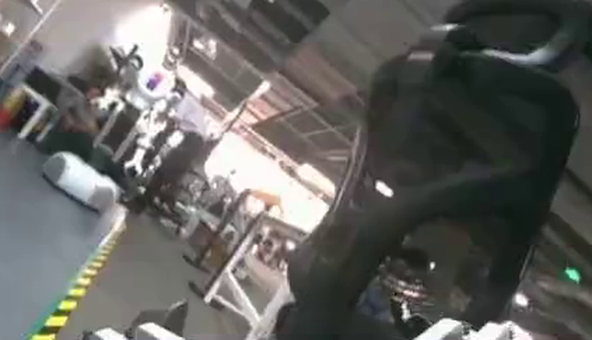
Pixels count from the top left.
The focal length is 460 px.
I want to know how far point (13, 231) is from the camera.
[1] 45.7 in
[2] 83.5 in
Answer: 2
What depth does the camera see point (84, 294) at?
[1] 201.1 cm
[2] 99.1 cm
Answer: 1
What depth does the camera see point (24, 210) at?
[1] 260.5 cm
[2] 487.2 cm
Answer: 1
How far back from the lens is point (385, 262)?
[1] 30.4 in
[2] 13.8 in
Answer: 1
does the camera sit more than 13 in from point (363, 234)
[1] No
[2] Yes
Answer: 2
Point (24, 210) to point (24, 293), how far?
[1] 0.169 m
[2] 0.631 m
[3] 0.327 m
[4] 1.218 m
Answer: 4
